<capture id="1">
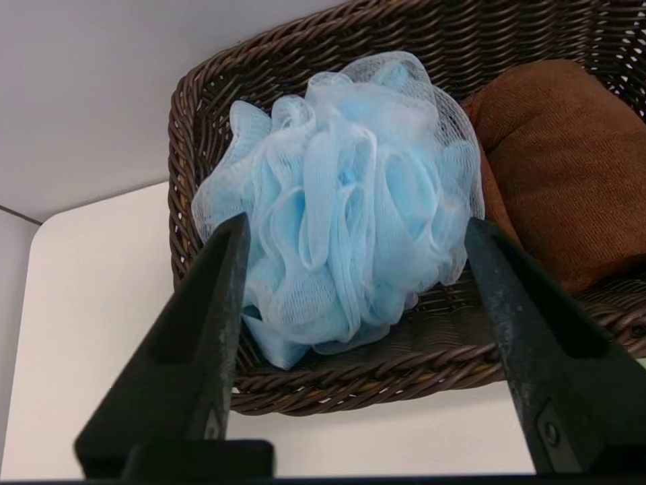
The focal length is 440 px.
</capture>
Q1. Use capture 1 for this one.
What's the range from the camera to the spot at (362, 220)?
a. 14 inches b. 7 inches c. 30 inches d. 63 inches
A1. b. 7 inches

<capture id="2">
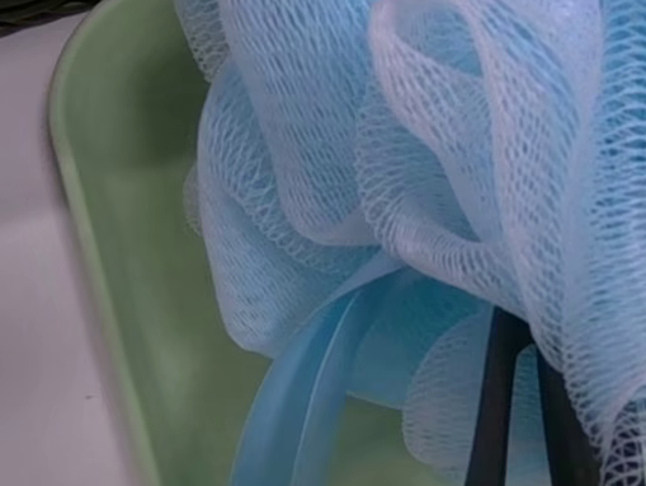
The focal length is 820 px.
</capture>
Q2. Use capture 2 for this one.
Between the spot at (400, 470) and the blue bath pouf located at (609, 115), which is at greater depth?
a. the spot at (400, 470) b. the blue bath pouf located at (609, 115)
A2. a. the spot at (400, 470)

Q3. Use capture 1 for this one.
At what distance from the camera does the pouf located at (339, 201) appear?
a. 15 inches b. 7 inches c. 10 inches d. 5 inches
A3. b. 7 inches

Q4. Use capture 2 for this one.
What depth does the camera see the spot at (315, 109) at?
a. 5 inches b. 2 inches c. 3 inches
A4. a. 5 inches

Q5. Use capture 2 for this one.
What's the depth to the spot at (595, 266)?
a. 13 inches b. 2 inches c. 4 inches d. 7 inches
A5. c. 4 inches

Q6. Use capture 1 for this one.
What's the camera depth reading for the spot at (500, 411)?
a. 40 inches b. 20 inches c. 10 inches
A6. c. 10 inches

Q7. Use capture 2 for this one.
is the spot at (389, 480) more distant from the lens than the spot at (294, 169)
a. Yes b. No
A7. a. Yes

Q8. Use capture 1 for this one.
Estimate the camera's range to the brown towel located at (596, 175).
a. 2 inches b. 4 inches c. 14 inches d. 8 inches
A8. d. 8 inches

